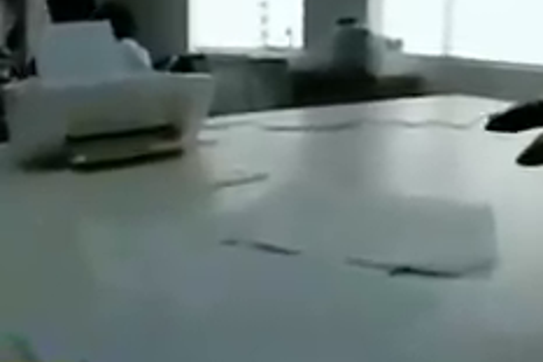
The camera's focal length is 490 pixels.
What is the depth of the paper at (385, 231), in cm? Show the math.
Physical size ≈ 32.8 cm
Opposite edges: (222, 215), (495, 243)
Size in pixels = √((495 − 222)² + (243 − 215)²) = 274 px
Distance from the camera = focal length × physical size / size in pixels = 490 × 32.8 / 274 = 58.7 cm
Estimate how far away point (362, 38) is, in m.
2.567
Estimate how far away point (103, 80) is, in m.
0.875
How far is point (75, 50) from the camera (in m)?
1.076
